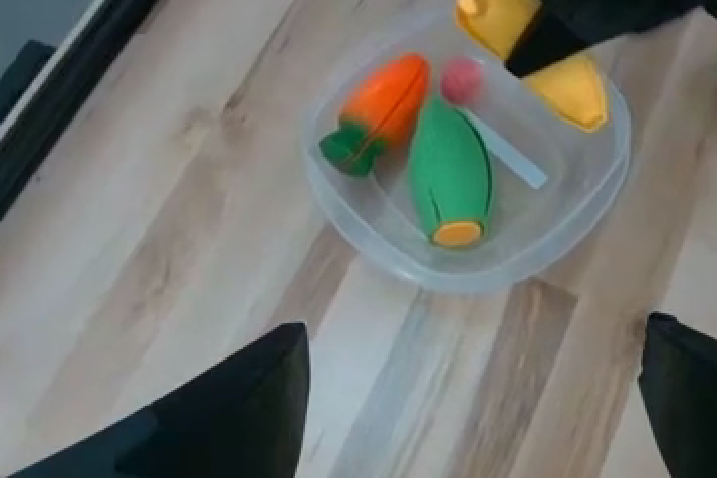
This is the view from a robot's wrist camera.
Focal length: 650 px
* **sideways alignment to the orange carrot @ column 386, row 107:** Left 25 millimetres.
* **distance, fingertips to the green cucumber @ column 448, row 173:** 258 millimetres.
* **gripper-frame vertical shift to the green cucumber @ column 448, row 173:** Down 36 millimetres.
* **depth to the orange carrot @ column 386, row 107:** 388 millimetres.
